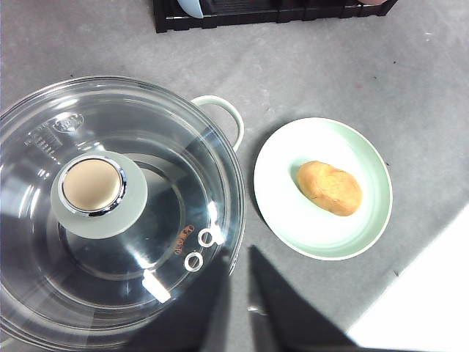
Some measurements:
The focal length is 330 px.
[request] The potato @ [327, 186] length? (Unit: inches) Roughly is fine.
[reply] About 4 in.
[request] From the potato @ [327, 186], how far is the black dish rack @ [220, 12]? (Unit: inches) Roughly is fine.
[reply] About 12 in.
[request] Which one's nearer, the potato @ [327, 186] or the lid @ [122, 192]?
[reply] The lid.
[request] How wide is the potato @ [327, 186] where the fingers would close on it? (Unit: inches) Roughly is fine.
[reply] About 2 in.
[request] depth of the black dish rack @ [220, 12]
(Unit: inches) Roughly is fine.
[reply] About 20 in.
